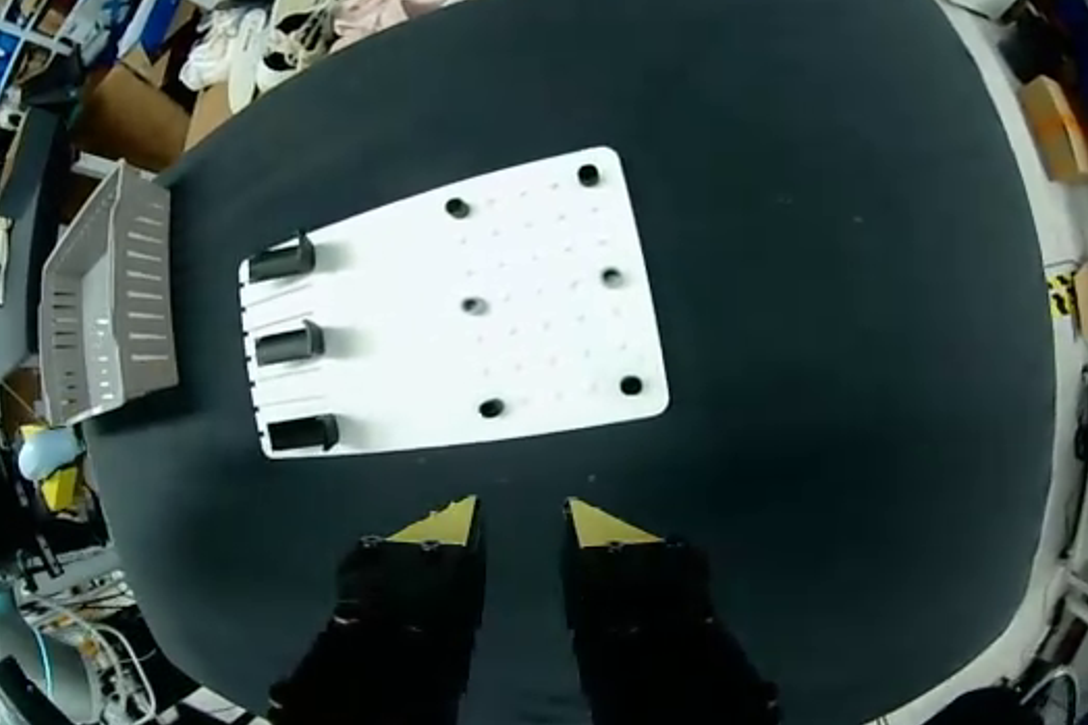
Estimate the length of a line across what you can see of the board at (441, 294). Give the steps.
Physical span ≈ 16.0 cm
Edges: (423, 193), (469, 442)
Apparent span = √((469 − 423)² + (442 − 193)²) = 253 px
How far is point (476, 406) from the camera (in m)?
0.258
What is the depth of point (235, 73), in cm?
60.1
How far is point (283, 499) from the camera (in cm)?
30.3
